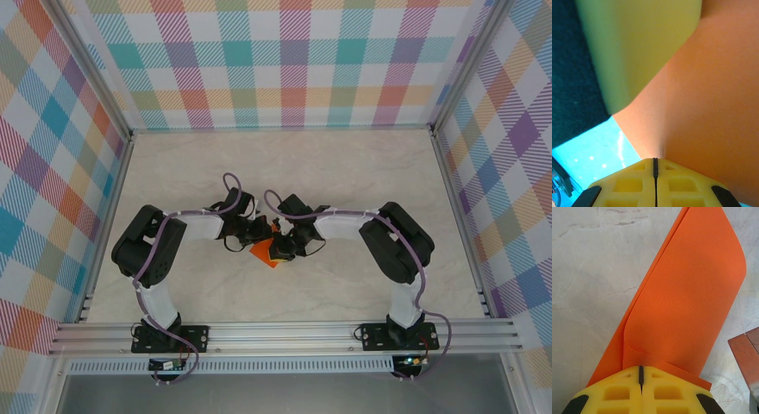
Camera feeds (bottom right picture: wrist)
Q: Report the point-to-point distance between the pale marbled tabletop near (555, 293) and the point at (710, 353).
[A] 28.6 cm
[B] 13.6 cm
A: B
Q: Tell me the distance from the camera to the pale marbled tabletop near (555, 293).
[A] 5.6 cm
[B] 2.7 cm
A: A
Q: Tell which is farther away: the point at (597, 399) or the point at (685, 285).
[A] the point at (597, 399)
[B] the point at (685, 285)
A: B
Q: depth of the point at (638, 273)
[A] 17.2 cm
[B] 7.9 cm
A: B
